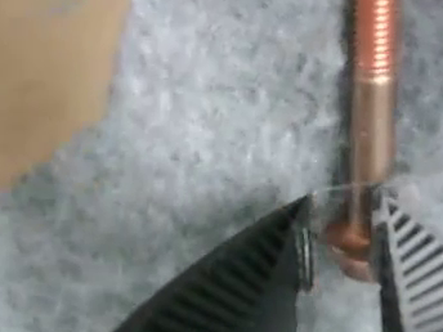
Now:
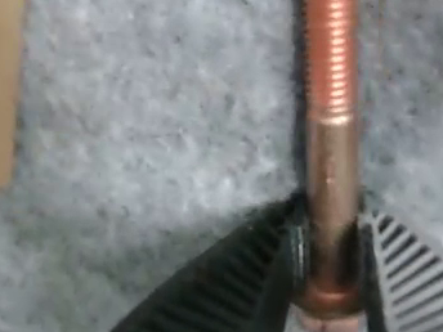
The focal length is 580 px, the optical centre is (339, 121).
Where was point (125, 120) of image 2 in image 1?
[207, 72]
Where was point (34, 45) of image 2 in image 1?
[138, 2]
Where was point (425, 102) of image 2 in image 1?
out of view
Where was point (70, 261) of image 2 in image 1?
[141, 201]
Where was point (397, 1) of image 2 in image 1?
out of view
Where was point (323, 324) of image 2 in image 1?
[366, 269]
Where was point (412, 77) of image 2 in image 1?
out of view
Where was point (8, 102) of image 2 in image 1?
[113, 48]
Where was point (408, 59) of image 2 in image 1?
out of view
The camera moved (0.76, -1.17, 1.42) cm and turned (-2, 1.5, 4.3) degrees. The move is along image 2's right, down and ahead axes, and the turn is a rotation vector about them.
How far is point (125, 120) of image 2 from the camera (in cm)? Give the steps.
Match in image 1: (207, 72)
Lens distortion: small
Without the rotation = (207, 72) rotated by (2, -1.5, -4.3) degrees = (186, 62)
Shift in x = 186 − 125 = 61 px
Pixels from centre = 186 − 339 = -153 px
Depth = (focal length × move right − pixels from centre × move ahead) ÷ shift = (580 × 0.76 − (-153) × 1.42) ÷ 61 = (440.8 − (-217.26)) ÷ 61 = 658.06 ÷ 61 = 10.8 cm
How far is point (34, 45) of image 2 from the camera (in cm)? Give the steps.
Match in image 1: (138, 2)
Lens distortion: small
Without the rotation = (138, 2) rotated by (2, -1.5, -4.3) degrees = (110, -4)
Shift in x = 110 − 34 = 76 px
Pixels from centre = 110 − 339 = -229 px
Depth = (focal length × move right − pixels from centre × move ahead) ÷ shift = (580 × 0.76 − (-229) × 1.42) ÷ 76 = (440.8 − (-325.18)) ÷ 76 = 765.98 ÷ 76 = 10.1 cm
